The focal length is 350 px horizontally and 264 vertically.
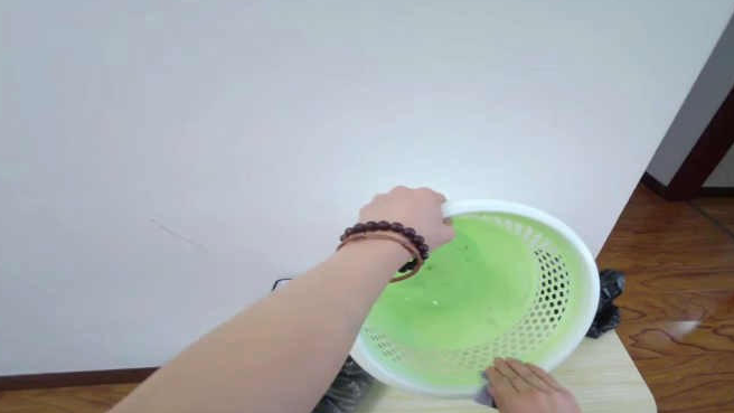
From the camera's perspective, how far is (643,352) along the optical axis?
81.9 centimetres

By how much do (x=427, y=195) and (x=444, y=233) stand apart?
0.04 meters

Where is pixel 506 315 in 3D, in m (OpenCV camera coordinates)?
(0.205, 0.214, 0.485)

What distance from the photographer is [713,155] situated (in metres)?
1.55

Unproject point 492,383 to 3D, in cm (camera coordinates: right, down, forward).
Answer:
(12.1, 24.0, 31.0)

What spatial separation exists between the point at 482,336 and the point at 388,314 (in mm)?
155

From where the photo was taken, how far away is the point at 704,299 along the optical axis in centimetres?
101.6

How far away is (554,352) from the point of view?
1.084 feet

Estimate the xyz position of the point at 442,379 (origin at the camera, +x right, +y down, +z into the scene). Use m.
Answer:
(0.077, 0.259, 0.357)

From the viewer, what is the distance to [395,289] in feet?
1.89

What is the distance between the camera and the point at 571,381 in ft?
1.33

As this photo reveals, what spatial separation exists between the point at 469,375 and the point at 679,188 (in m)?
2.18

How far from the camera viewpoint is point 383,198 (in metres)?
0.31

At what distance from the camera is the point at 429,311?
0.52 meters

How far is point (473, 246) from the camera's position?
24.10 inches

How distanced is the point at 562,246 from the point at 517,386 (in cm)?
20.1
